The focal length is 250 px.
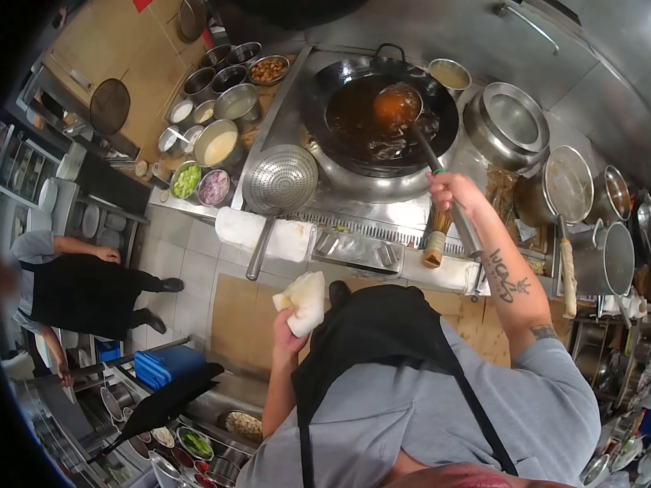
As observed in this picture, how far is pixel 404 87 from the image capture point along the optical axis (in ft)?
1.99

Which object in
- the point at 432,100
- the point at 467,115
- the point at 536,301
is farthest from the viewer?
the point at 467,115

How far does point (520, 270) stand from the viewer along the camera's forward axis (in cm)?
31.2

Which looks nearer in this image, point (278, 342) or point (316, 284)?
point (278, 342)

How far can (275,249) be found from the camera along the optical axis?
2.304 feet

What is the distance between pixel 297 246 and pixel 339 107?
0.42 m

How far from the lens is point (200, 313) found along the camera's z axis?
1473mm

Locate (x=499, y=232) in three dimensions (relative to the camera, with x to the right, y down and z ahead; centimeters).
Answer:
(28.9, -1.9, 34.6)

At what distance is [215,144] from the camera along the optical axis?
2.431ft

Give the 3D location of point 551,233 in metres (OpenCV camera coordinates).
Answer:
(0.846, -0.038, 0.660)

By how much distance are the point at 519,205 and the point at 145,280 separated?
212.1cm

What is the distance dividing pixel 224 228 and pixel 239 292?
863mm

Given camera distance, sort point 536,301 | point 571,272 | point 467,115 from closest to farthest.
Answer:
point 536,301 → point 571,272 → point 467,115

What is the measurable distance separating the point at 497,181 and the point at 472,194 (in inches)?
20.80

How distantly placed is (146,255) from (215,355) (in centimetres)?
86.4

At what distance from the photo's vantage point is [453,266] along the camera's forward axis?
0.66 meters

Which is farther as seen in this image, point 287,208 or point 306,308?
point 287,208

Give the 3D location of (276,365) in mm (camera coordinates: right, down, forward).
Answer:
(-117, 270, 507)

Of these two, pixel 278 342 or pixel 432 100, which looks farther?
pixel 432 100

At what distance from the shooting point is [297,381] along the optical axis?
32.6 centimetres

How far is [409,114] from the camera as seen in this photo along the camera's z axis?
1.996 ft

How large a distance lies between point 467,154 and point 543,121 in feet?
1.27

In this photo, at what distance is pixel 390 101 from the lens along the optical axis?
0.62 metres
